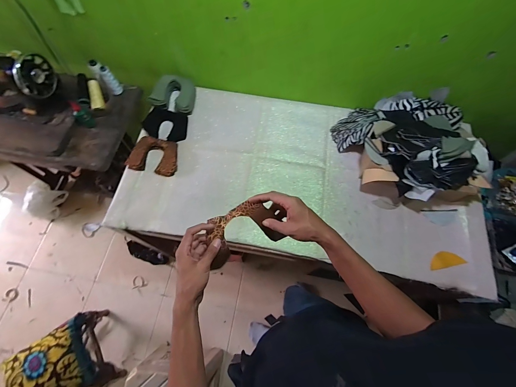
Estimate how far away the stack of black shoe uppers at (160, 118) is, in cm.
97.4
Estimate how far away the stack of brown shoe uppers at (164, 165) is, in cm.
91.7
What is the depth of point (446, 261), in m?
0.788
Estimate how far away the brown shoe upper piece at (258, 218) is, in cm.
52.6
